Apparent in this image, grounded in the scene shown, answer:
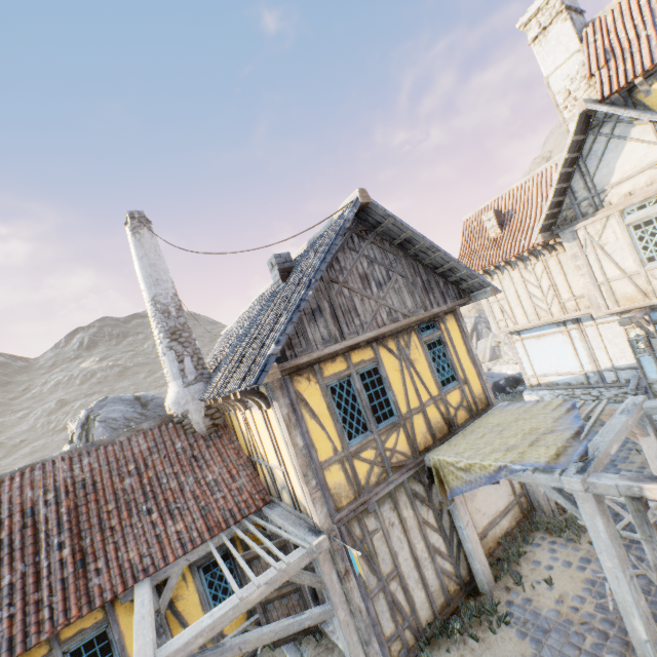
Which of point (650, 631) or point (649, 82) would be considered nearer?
point (650, 631)

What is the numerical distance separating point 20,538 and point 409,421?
28.1ft

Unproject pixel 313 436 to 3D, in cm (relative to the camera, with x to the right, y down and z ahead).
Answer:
(-28, 204, 620)

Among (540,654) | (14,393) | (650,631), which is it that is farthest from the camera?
(14,393)

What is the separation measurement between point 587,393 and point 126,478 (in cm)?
1610

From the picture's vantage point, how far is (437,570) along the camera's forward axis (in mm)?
6852

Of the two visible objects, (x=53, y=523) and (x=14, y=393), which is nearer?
(x=53, y=523)

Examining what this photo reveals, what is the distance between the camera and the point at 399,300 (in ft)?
25.5

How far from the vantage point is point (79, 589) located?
6.30 metres

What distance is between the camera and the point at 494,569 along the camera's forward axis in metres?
7.49

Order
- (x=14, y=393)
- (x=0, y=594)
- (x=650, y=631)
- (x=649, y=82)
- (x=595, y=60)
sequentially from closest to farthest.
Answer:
1. (x=650, y=631)
2. (x=0, y=594)
3. (x=649, y=82)
4. (x=595, y=60)
5. (x=14, y=393)

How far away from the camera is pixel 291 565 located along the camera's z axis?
5488mm

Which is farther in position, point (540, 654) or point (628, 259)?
point (628, 259)

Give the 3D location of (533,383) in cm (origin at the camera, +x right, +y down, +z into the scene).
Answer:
(940, 252, 1508)

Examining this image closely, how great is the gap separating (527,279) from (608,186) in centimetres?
433

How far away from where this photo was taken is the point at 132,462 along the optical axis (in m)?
8.46

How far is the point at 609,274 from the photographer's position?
1012 cm

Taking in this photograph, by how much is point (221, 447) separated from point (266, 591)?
448cm

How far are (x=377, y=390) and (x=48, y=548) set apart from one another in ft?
24.5

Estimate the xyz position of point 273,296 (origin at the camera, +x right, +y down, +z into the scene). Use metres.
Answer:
(-1.50, -0.89, 8.99)

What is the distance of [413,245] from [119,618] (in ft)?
33.2

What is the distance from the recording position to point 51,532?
6.94 meters

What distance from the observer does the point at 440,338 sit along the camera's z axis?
8.54m
